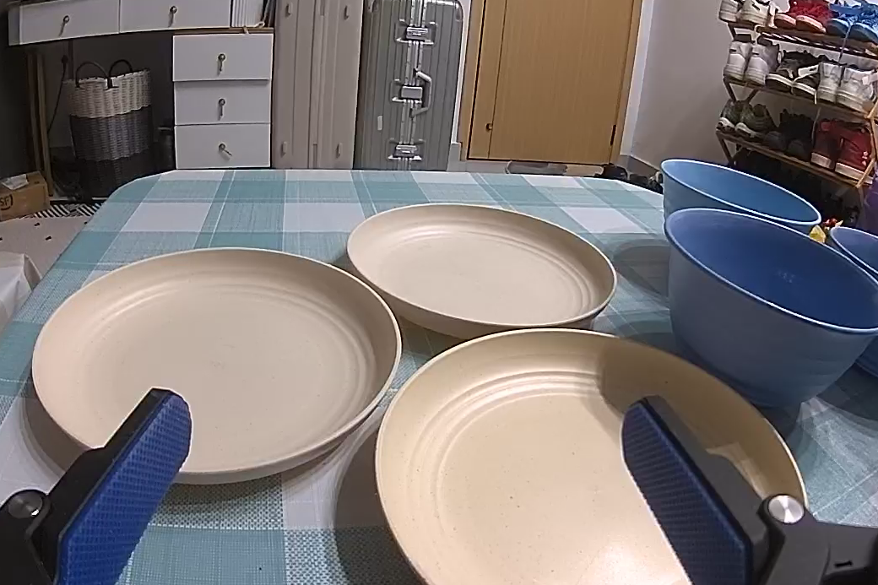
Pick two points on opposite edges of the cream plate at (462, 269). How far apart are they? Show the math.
True size ≈ 23.9 cm
Edge pixels: (353, 266), (614, 277)
Size in pixels = √((614 - 353)² + (277 - 266)²) = 261 px
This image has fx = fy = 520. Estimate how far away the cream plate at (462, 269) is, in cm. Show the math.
Distance = focal length · true size / size in pixels = 520 · 23.9 / 261 = 47.6 cm
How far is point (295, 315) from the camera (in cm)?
37.8
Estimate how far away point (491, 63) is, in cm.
295.7
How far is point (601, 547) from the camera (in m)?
0.205
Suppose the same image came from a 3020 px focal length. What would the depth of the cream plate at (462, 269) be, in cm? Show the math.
Distance = focal length · true size / size in pixels = 3020 · 23.9 / 261 = 276.5 cm
